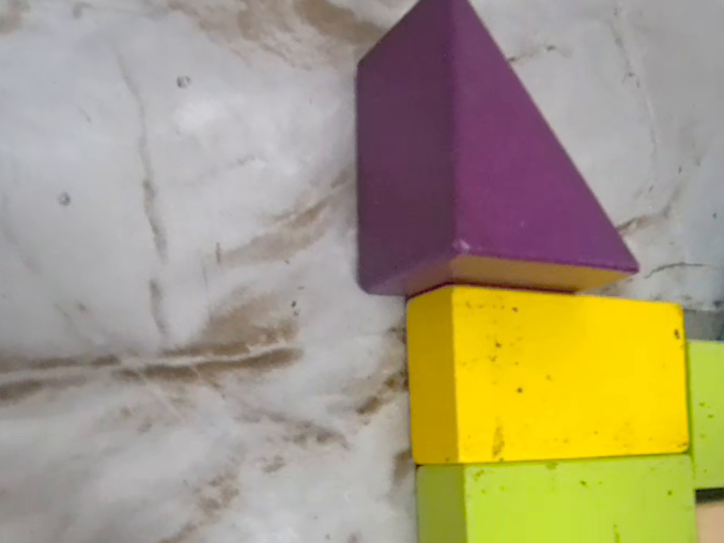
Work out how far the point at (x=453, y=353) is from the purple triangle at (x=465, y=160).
3.1 cm
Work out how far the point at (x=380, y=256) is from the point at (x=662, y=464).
7.2 cm
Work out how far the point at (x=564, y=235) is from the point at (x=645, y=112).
7.8 cm
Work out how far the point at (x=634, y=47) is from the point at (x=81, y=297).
14.3 cm
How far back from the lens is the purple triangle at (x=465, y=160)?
11.8 cm
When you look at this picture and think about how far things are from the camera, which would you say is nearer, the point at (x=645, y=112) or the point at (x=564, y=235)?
The point at (x=564, y=235)
